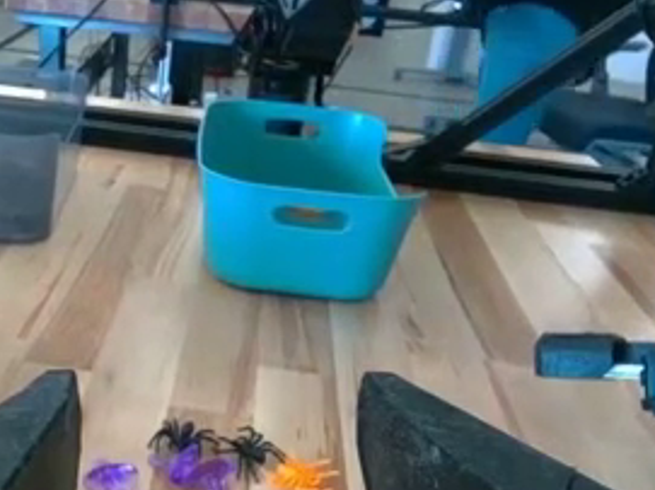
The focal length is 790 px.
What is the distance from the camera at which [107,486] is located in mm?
326

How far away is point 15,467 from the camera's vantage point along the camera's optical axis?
6.9 centimetres

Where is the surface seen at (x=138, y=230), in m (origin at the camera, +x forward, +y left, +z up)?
(0.577, 0.142, 0.011)

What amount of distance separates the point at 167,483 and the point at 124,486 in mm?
20

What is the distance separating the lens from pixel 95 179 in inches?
25.83

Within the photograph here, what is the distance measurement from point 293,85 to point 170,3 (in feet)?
3.580

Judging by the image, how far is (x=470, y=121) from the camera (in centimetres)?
75.5

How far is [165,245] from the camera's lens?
1.844ft

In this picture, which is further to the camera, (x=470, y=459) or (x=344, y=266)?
(x=344, y=266)

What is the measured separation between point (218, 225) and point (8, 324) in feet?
0.477

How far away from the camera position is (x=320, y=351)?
46.7cm

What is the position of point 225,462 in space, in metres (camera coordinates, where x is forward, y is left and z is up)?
(0.358, 0.047, -0.101)

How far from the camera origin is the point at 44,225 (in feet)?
1.721

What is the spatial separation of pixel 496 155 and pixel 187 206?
1.112 feet

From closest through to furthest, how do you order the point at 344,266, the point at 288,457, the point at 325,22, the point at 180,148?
the point at 288,457, the point at 344,266, the point at 325,22, the point at 180,148

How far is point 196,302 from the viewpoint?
49.4cm

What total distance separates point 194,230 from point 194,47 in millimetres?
1318

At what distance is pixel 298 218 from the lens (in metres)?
0.508

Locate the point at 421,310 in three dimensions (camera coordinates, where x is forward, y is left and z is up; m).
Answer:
(0.541, -0.059, -0.044)

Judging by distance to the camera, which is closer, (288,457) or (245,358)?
(288,457)

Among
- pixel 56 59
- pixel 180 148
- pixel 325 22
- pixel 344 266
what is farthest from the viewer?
pixel 56 59

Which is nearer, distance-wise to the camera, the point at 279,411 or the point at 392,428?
the point at 392,428

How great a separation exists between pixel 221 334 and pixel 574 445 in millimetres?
195
